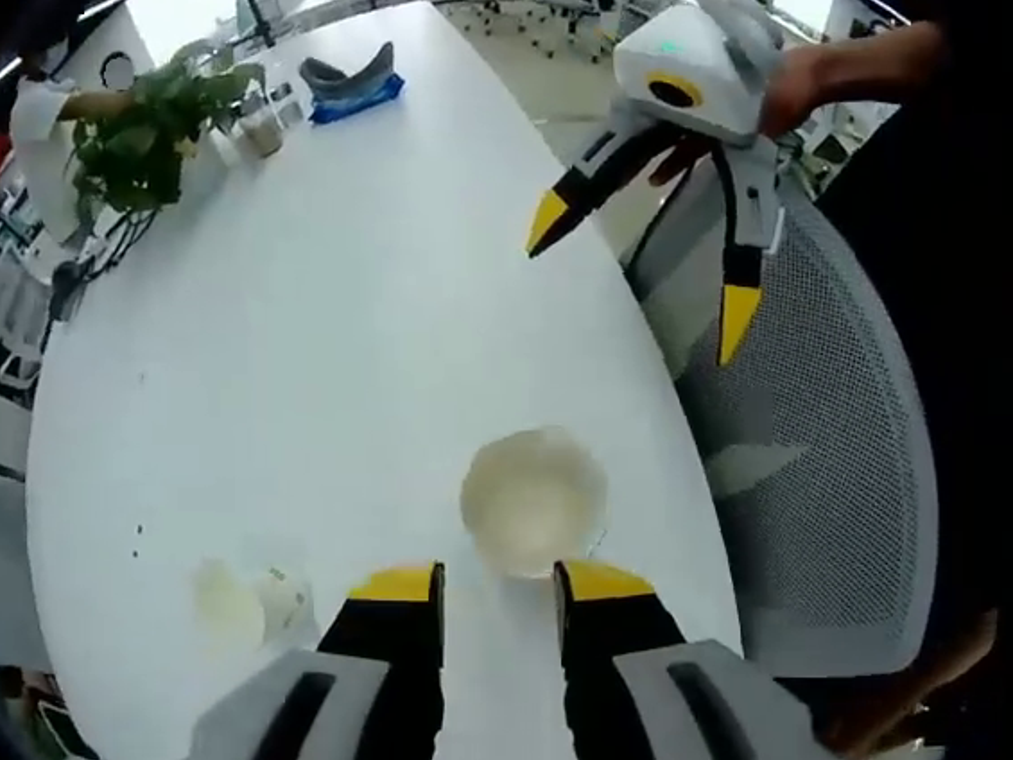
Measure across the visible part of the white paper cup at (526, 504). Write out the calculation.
Actual size ~ 7.2 cm
Edges: (470, 532), (601, 469)
Apparent size = sqrt((601 - 470)**2 + (532 - 469)**2) = 145 px
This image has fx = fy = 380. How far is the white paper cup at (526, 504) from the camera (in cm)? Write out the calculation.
Distance = focal length * actual size / apparent size = 380 * 7.2 / 145 = 18.9 cm
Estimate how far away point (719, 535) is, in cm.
26.2
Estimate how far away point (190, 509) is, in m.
0.279
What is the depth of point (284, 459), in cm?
29.7
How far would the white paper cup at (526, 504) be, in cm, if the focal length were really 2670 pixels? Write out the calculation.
Distance = focal length * actual size / apparent size = 2670 * 7.2 / 145 = 132.6 cm
